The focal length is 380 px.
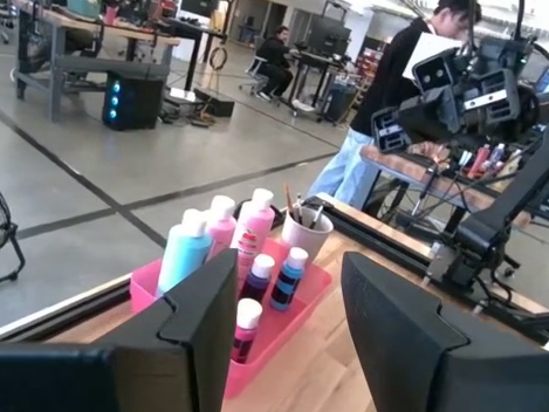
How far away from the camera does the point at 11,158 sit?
243.6 centimetres

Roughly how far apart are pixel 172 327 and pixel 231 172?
3.346 metres

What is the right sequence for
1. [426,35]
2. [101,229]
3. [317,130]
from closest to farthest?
[426,35] → [101,229] → [317,130]

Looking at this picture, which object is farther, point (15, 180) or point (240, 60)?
point (240, 60)

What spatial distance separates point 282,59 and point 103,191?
391.9 cm

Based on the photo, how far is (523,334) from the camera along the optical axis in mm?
748

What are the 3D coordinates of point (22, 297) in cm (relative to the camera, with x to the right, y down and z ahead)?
(-101.9, 37.2, 147.5)

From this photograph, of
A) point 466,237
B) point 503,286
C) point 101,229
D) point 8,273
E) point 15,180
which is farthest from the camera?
point 15,180

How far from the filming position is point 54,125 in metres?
3.112

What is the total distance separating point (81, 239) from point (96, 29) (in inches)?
79.07

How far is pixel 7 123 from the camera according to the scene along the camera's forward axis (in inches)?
113.25

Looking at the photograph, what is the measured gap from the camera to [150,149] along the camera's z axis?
332.5 cm

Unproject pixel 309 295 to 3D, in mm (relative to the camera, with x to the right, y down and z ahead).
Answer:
(55, 143, 606)

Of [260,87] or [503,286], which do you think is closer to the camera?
[503,286]

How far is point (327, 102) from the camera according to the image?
18.820 ft

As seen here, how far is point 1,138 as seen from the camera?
2.640m

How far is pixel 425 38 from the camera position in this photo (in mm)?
1812

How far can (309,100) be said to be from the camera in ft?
19.105

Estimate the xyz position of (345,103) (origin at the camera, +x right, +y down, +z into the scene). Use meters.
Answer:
(1.062, -1.533, 5.735)

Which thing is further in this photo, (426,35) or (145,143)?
(145,143)

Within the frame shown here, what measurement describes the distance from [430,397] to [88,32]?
3.969 m

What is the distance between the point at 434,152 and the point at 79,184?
2159mm

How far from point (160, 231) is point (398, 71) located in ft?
5.105
